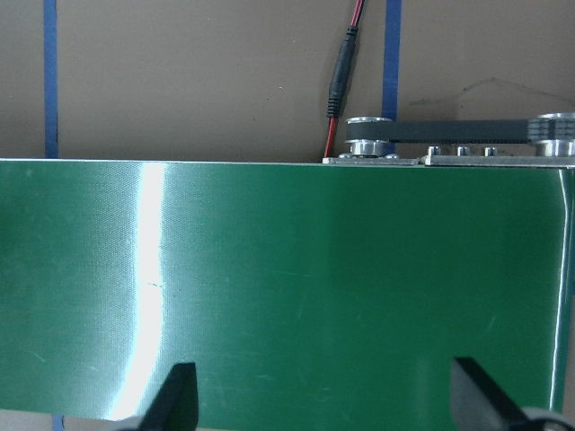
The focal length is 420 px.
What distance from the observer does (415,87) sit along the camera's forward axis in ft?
0.90

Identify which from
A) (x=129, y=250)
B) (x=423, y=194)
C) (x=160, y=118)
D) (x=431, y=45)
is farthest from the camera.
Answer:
(x=160, y=118)

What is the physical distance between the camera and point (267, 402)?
0.761 feet

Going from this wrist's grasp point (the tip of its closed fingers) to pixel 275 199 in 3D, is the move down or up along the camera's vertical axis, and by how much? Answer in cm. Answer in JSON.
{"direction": "up", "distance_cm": 6.7}

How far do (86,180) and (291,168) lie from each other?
4.64 inches

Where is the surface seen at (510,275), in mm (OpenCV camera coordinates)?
(114, 33, 216)

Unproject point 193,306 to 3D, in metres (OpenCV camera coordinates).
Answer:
(-0.056, 0.053, 0.236)

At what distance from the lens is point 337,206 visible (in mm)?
223

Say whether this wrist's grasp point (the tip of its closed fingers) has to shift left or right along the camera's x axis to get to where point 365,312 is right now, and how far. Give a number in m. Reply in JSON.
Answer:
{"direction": "right", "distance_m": 0.028}

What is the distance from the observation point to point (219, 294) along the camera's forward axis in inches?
9.19

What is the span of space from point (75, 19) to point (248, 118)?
0.14 meters

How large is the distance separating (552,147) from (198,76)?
0.22 meters

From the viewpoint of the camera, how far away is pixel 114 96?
29.8 centimetres

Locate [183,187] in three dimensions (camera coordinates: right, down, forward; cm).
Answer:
(-6.1, -1.4, 23.2)

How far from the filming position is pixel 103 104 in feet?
0.98

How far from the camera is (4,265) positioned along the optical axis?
0.24 m

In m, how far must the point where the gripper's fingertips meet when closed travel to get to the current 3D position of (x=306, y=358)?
0.07

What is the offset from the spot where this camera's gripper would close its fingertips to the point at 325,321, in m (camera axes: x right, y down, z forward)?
(0.007, 0.000, 0.068)

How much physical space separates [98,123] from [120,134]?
0.02 m

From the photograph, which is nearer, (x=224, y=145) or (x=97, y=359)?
(x=97, y=359)

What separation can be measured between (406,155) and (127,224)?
0.18 meters

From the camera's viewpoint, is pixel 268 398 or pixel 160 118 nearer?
pixel 268 398

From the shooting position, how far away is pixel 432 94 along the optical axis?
0.28 m

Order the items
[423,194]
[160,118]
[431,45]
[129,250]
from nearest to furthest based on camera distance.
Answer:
[423,194] → [129,250] → [431,45] → [160,118]

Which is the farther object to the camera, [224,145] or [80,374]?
[224,145]

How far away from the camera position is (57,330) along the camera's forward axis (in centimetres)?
24.4
